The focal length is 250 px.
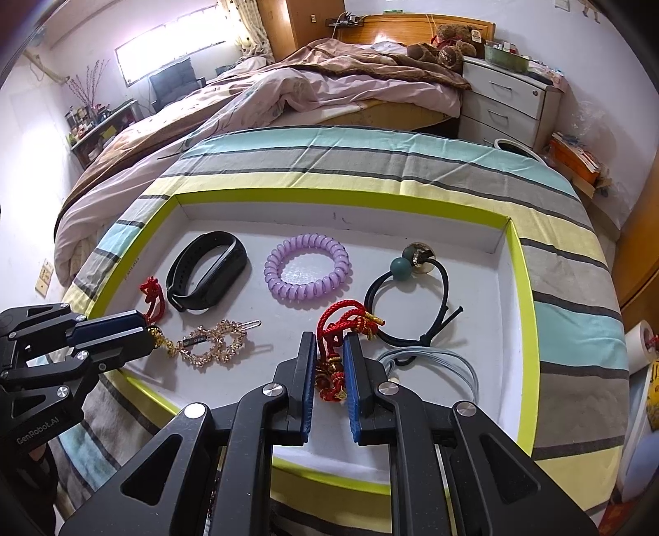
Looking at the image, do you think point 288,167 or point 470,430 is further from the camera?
point 288,167

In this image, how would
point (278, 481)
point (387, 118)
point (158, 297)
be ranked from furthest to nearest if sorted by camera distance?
point (387, 118), point (158, 297), point (278, 481)

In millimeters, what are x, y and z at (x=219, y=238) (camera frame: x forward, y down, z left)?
(180, -30, 83)

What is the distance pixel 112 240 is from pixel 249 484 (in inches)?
12.96

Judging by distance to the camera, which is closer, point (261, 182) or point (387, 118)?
point (261, 182)

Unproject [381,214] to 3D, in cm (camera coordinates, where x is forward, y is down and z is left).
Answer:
(16.1, -4.1, -3.6)

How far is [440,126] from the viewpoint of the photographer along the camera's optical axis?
93.7 cm

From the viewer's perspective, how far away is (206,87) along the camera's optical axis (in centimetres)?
132.4

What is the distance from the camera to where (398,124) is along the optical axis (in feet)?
2.718

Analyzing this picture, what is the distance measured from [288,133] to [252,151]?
0.179 feet

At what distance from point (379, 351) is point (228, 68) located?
2.977 metres

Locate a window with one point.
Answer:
(172,45)

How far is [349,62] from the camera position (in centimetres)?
72.8

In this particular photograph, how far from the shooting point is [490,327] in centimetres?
12.3

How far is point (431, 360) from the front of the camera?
11.8cm

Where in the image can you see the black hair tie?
(412, 301)

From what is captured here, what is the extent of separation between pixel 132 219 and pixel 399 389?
34.2cm

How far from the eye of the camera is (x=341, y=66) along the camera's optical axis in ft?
2.375

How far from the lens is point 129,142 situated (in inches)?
26.48

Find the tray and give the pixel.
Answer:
[523,288]
